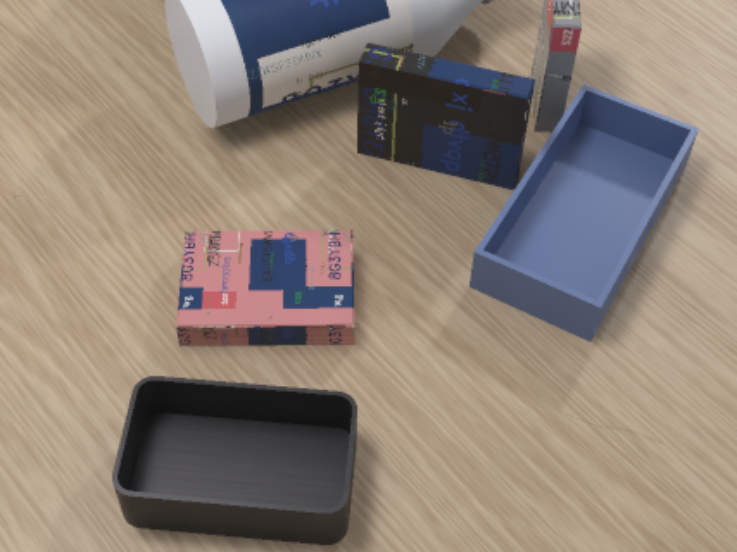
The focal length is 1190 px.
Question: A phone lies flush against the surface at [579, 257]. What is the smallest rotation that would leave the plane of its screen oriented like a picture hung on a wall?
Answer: About 90°

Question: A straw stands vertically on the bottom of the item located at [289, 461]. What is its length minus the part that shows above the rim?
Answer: About 2.2 centimeters

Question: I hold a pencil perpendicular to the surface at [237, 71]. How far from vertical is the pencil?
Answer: About 66°

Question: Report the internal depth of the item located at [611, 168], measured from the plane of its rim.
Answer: About 2.0 centimeters

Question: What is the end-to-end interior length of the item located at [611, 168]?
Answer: About 10.0 centimeters

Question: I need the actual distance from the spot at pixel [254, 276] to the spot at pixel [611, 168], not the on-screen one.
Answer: About 16.2 centimeters

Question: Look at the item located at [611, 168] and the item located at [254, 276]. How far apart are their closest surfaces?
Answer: About 4.5 centimeters

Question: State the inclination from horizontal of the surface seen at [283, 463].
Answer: About 0°

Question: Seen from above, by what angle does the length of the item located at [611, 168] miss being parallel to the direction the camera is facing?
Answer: About 28°

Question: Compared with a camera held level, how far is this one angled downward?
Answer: About 53°

